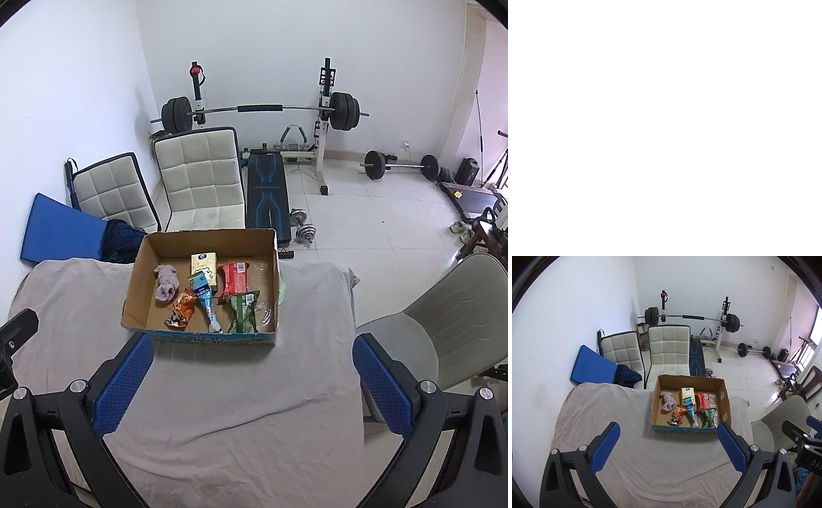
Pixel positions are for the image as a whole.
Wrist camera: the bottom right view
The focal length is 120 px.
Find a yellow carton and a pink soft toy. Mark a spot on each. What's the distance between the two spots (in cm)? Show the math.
Yellow carton: at (687, 394), depth ~ 56.8 cm
Pink soft toy: at (667, 401), depth ~ 54.8 cm
Gap across the image ~ 9.9 cm
Depth gap = 56.8 - 54.8 = 2.0 cm
Distance = sqrt(gap across the image**2 + depth gap**2) = sqrt(9.9**2 + 2.0**2) = 10.1 cm
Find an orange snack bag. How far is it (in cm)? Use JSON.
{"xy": [677, 415], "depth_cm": 50.7}
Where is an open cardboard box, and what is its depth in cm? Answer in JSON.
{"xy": [724, 395], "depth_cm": 52.2}
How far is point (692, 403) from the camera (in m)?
0.540
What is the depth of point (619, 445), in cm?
46.5
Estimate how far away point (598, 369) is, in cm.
83.1
